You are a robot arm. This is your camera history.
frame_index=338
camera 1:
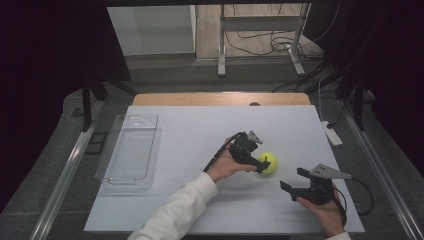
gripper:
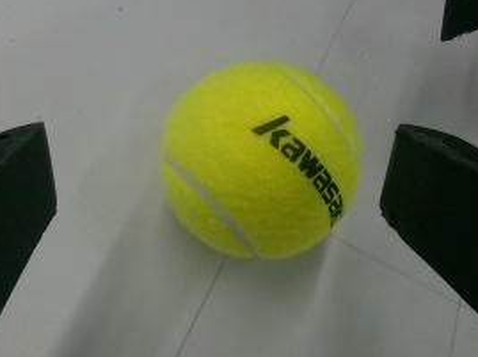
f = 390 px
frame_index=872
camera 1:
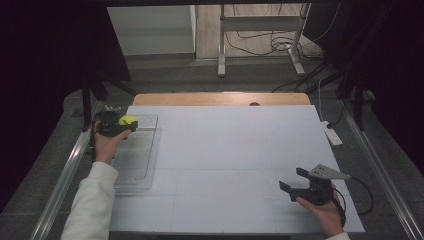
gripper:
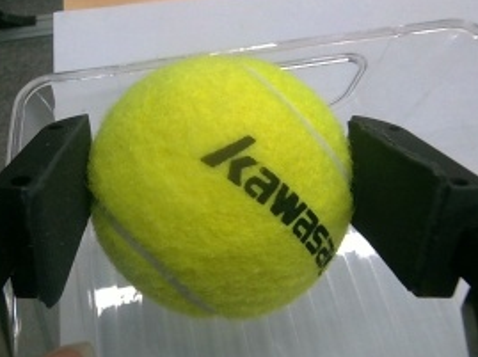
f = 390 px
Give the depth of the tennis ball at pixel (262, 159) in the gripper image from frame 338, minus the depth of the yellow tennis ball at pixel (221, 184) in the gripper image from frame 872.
1.5 in
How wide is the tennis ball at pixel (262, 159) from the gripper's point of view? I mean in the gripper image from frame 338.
2.4 in
